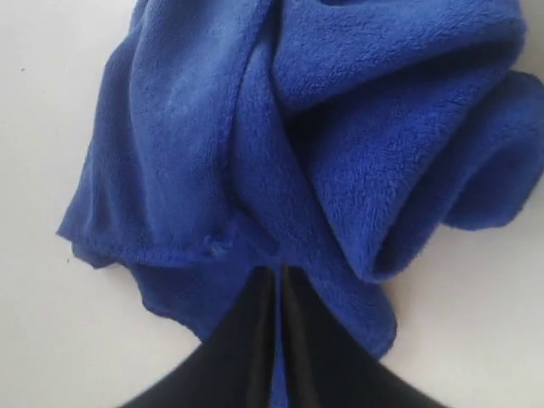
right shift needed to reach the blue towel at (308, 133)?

Yes

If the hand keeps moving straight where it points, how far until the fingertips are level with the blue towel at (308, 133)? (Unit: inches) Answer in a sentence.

Along where the gripper points, the separation between its tips and the blue towel at (308, 133) is 2.2 inches.

